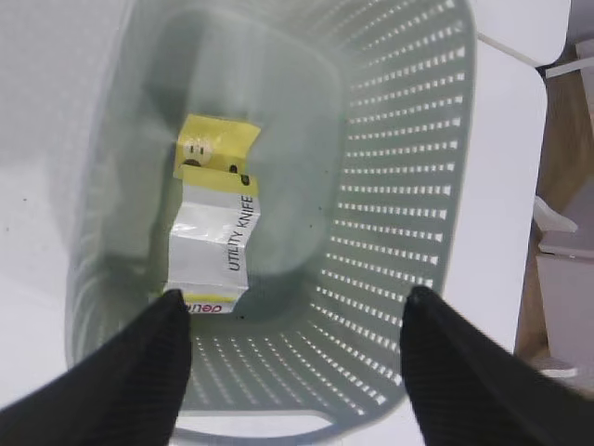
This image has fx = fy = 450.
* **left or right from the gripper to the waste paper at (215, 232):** left
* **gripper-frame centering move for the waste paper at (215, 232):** left by 1.4 inches and down by 1.2 inches
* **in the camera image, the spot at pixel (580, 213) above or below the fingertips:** above
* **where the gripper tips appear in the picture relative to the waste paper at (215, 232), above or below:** below
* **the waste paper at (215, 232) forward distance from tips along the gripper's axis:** 3.8 inches
